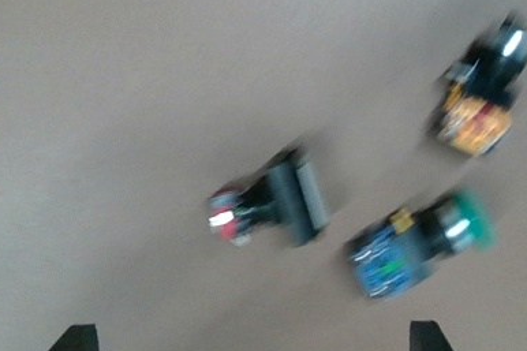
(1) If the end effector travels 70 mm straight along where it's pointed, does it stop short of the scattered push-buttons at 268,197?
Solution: Yes
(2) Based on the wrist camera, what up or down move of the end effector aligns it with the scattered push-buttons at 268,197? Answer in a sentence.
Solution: To bring the jaws onto the scattered push-buttons at 268,197 vertically in the wrist view, the gripper should travel 11 mm up.
